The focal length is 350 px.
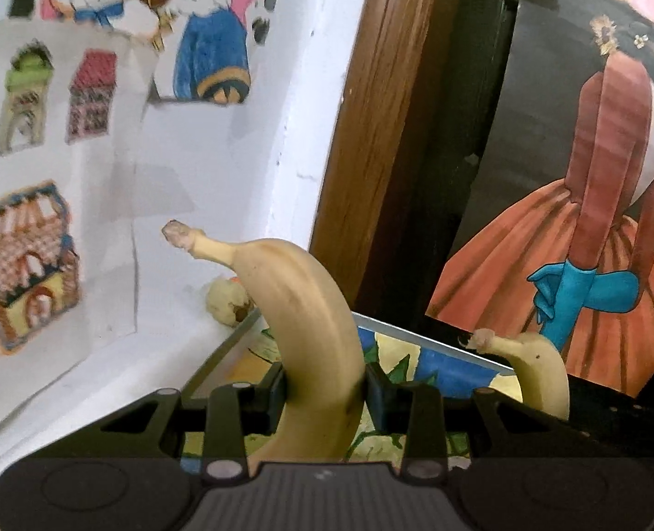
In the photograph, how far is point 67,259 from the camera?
18.8cm

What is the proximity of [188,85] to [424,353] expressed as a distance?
35.1 cm

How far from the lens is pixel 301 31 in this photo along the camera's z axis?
343 millimetres

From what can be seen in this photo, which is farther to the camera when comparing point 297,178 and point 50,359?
point 297,178

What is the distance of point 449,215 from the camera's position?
571mm

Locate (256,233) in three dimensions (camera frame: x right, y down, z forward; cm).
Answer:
(-9.0, -4.2, 43.2)

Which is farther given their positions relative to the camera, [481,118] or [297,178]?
[481,118]

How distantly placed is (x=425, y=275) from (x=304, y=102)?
0.387m

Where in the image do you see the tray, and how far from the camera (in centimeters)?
(432,343), 35.3 centimeters

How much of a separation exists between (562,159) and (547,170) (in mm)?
36

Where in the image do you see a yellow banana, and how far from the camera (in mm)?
(317,336), 134 mm

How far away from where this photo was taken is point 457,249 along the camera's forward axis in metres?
0.585

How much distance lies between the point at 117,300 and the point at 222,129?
186mm

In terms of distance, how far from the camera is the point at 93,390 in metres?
0.231

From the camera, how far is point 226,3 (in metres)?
0.230

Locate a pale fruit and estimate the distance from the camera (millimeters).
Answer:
[229,304], 349 millimeters

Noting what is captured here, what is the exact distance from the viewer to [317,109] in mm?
384

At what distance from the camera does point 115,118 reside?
0.629ft

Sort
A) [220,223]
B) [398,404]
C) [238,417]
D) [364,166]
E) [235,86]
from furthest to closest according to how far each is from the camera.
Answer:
[364,166]
[220,223]
[235,86]
[398,404]
[238,417]

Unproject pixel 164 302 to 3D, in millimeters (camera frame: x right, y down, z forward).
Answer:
(-159, 35, 309)
